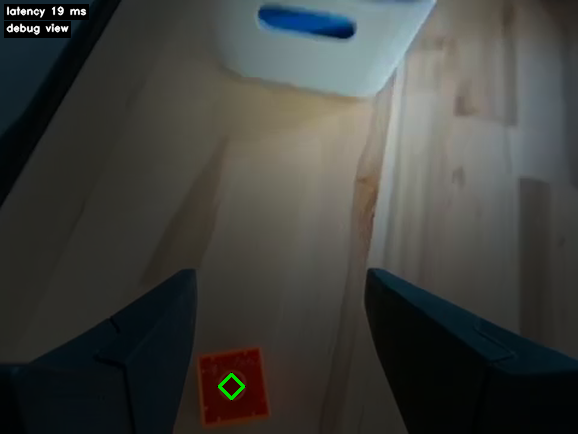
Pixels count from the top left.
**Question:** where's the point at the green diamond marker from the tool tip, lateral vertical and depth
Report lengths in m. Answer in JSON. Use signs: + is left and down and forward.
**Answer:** {"left_m": 0.019, "down_m": 0.082, "forward_m": 0.047}

